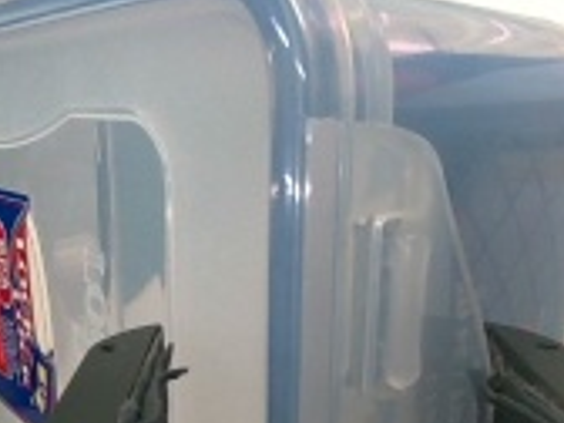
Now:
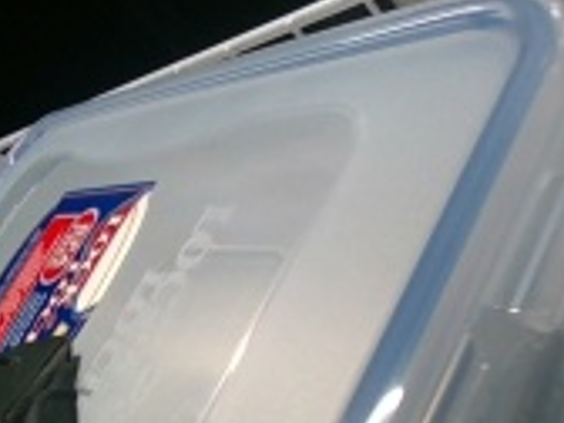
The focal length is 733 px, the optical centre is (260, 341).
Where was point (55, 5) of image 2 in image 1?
out of view
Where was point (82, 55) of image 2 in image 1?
out of view
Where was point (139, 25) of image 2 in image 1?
out of view
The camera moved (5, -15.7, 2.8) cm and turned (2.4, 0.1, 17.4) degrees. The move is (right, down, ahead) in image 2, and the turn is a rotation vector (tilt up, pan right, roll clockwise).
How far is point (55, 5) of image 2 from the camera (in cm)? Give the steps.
Same point in image 1: out of view, so can't triangulate
Estimated depth ~ 122.0 cm
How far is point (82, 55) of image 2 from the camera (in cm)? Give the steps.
Same point in image 1: out of view, so can't triangulate
Estimated depth ~ 126.4 cm
